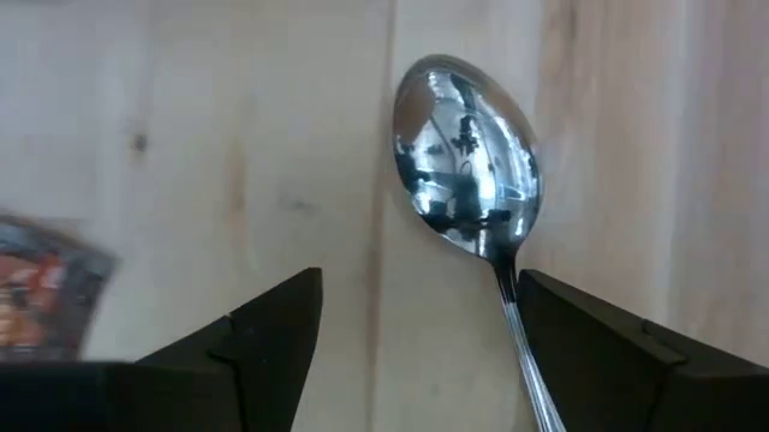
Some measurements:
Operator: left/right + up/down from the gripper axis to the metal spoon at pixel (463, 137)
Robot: 0.010 m to the right, 0.039 m up
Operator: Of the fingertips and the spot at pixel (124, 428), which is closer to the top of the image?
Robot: The fingertips
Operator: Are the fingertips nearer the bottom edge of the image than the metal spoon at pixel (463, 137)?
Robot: Yep
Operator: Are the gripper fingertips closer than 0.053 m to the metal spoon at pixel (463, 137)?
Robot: Yep
